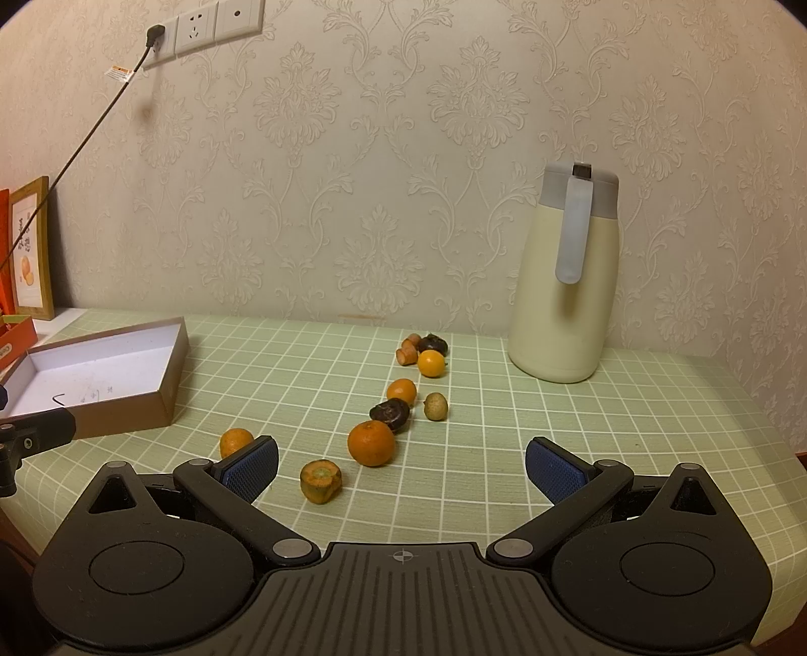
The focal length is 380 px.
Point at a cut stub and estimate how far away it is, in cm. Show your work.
Location: (321, 481)
Edges: (299, 482), (342, 482)
Apparent span = 342 − 299 = 43 px
Real span ≈ 3.5 cm
Distance from the camera = focal length × real span / apparent span = 380 × 3.5 / 43 = 30.9 cm
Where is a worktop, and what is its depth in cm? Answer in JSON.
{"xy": [631, 404], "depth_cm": 41.7}
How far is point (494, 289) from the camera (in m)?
0.56
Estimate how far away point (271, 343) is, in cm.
53.2
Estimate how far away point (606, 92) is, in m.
0.39
